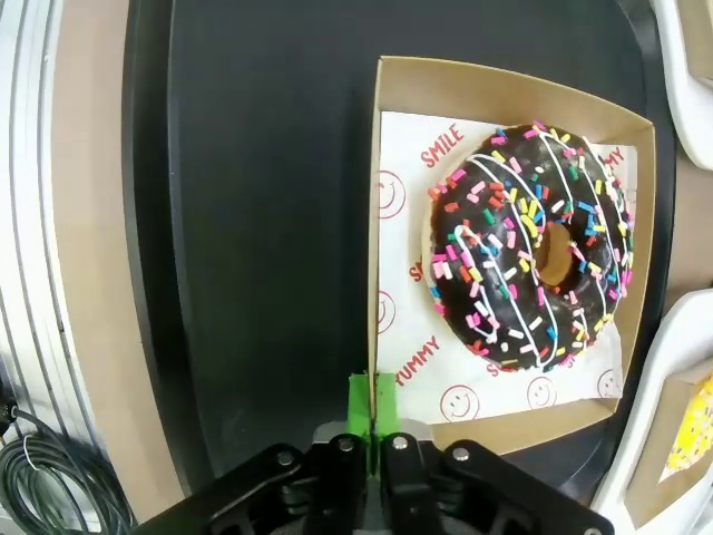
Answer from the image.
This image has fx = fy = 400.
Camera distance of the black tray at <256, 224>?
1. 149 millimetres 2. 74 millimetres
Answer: 1
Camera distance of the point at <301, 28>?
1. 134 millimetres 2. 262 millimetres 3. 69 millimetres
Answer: 1
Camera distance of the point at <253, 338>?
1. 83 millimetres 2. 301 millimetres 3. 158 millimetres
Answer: 3
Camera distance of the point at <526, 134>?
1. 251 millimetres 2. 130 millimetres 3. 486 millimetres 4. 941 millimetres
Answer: 2
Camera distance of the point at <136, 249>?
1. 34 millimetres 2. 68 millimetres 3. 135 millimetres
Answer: 3
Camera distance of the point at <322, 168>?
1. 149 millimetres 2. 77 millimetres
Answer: 1
